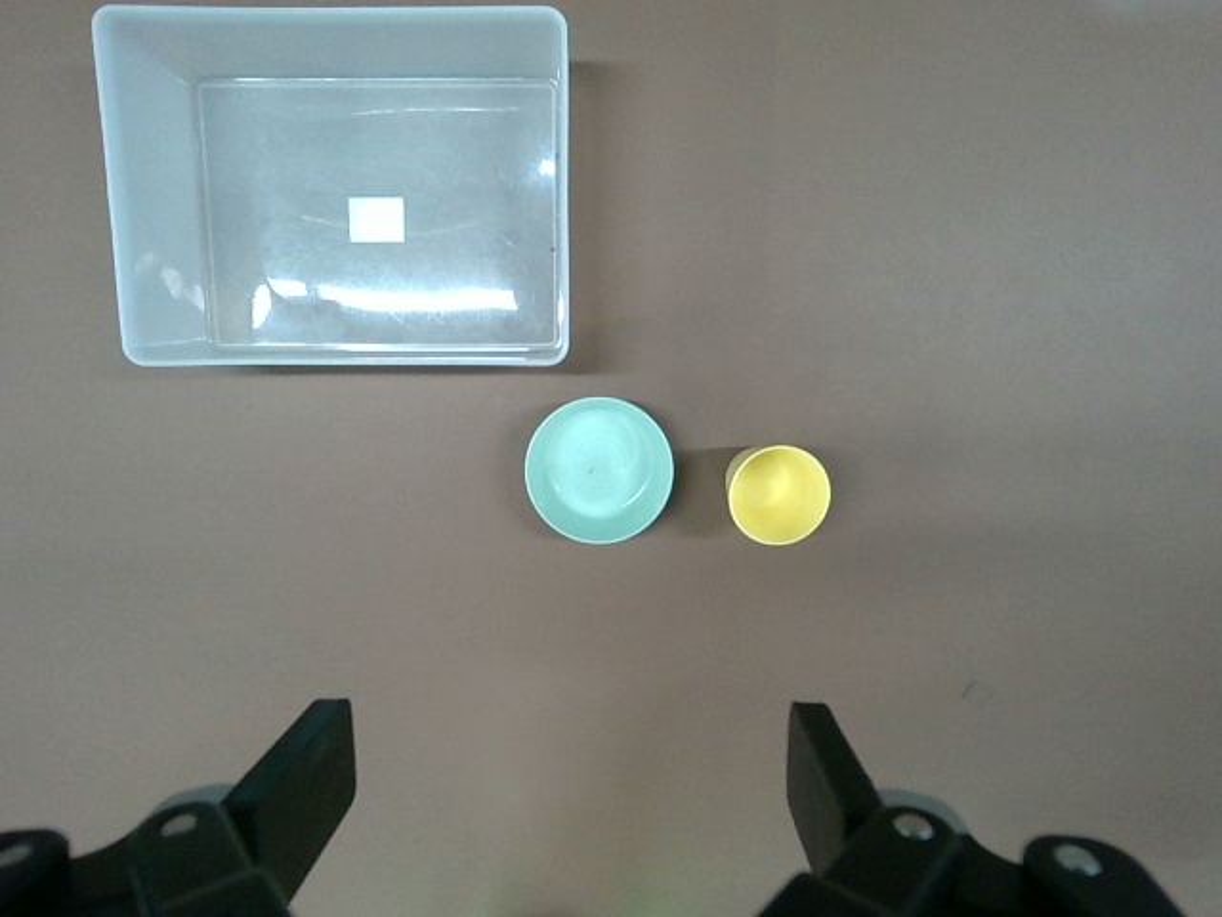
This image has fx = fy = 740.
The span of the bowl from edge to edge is 12.5 cm.
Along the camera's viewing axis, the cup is 59.9 cm out.
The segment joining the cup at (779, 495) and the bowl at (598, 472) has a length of 15.5 cm.
